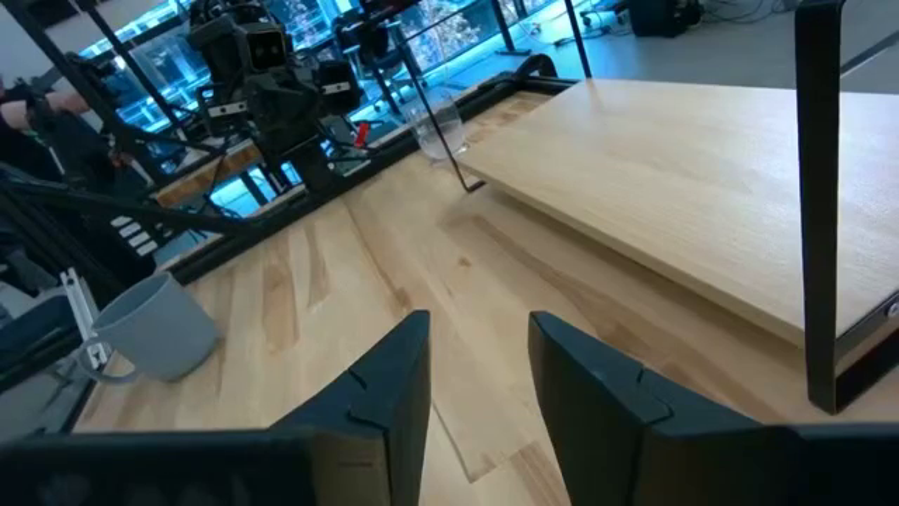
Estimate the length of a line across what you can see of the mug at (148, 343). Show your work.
Real size: about 11.1 cm
Edge pixels: (110, 304), (180, 377)
Size in the image = sqrt((180 - 110)^2 + (377 - 304)^2) = 101 px
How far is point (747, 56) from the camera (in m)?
2.413
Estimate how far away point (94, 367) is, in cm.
59.5
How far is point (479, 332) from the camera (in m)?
0.347
